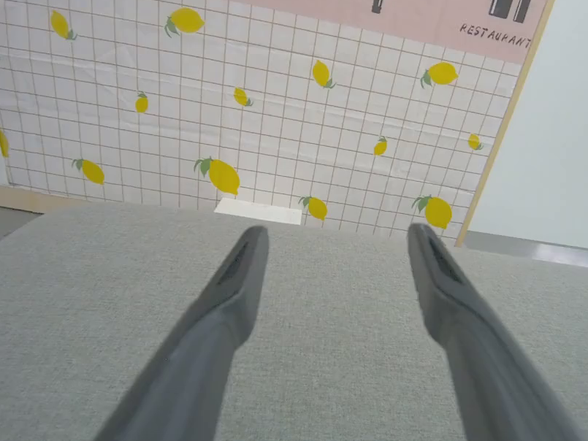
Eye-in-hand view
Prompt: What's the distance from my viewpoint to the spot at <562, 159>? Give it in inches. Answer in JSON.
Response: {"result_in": 40.6}

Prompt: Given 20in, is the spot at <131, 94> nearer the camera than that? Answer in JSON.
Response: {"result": false}

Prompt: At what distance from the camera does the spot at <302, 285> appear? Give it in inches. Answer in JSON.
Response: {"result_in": 13.1}

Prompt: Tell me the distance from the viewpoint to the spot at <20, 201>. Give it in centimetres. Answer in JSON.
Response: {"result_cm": 100.5}

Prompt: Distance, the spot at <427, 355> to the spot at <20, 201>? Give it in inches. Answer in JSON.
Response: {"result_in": 44.5}

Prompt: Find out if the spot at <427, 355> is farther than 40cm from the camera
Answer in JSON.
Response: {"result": false}

